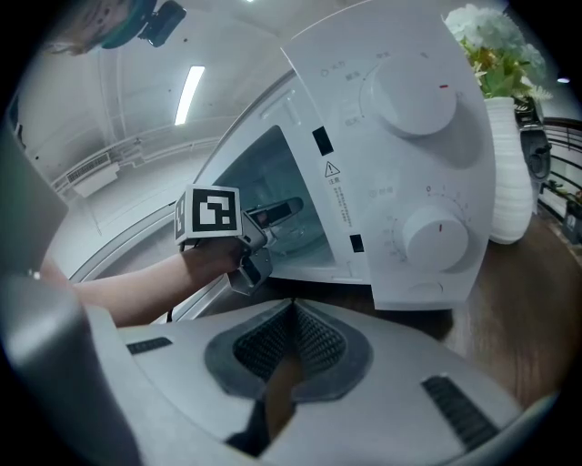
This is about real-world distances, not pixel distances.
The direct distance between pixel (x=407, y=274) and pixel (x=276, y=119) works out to 17.5 centimetres.
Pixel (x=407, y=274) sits 8.8 centimetres from the camera.
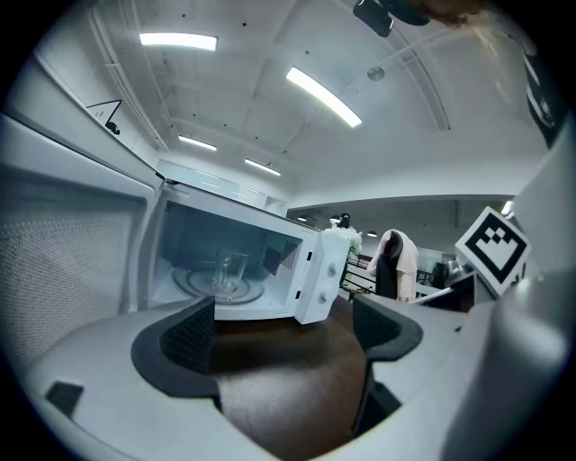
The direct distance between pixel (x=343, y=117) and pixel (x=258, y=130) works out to 285.7 centimetres.
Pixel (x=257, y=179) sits 515.8 centimetres from the camera.
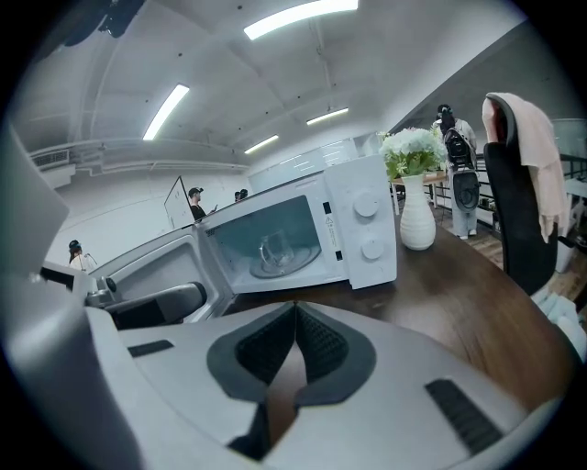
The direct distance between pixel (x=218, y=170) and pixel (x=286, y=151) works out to 260.5 centimetres.
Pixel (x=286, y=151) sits 469.8 centimetres from the camera.
